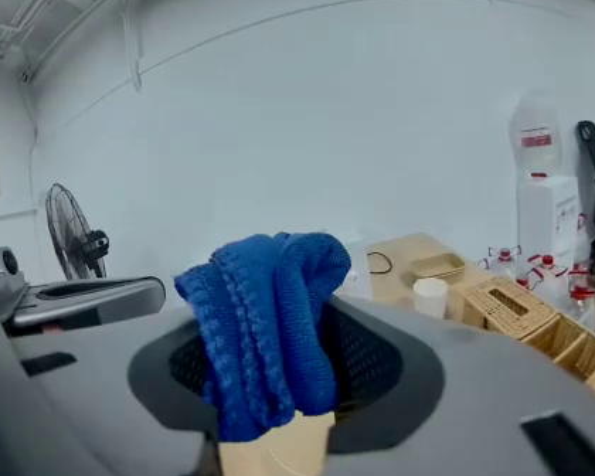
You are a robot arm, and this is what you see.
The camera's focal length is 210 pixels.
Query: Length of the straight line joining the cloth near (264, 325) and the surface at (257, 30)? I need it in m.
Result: Estimated: 1.535 m.
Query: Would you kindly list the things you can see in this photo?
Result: I can see a blue cloth, a fan, clear plastic bottles with red caps, a white cup, a woven container and a white wall.
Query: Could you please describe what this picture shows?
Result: A gripper holds a folded blue cloth in a white-walled room, with a fan on the left and a table of containers and bottles on the right.
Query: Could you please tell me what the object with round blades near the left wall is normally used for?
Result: Moving air to cool people
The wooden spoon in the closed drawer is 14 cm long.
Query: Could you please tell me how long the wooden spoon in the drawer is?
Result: The wooden spoon is 14 cm long.
